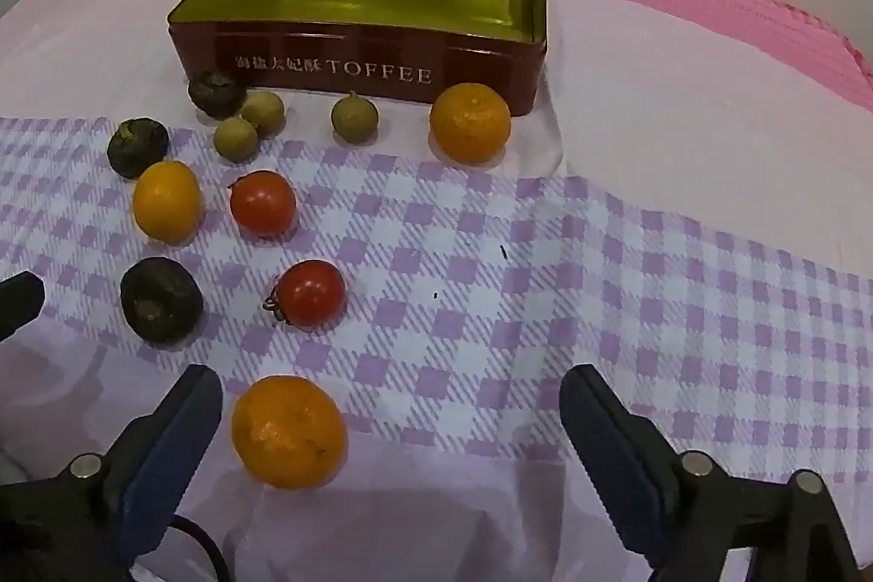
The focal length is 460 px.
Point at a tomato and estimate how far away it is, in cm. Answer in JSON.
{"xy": [263, 196], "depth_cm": 19.9}
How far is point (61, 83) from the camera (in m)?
0.30
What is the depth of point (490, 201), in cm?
22.2
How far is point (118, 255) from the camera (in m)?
0.21
